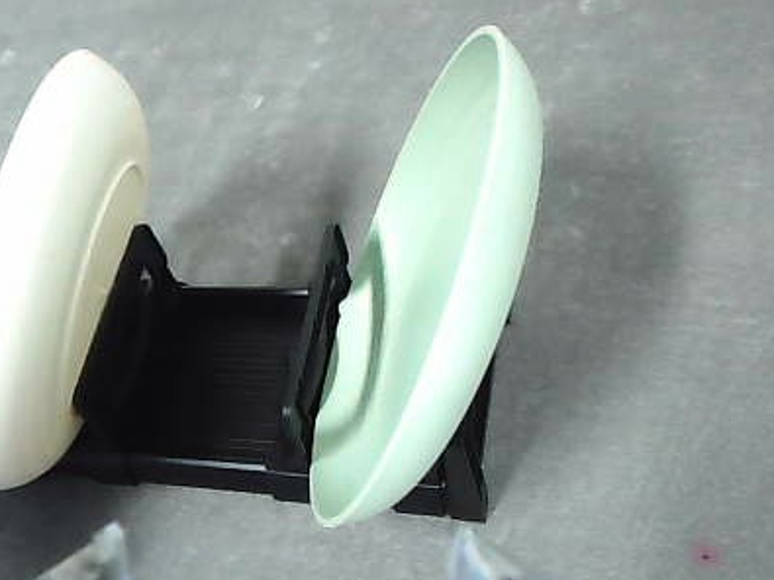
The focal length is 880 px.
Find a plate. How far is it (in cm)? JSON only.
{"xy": [439, 189], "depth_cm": 39.4}
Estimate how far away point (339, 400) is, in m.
0.429
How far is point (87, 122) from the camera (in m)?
0.334
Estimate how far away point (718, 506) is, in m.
0.369
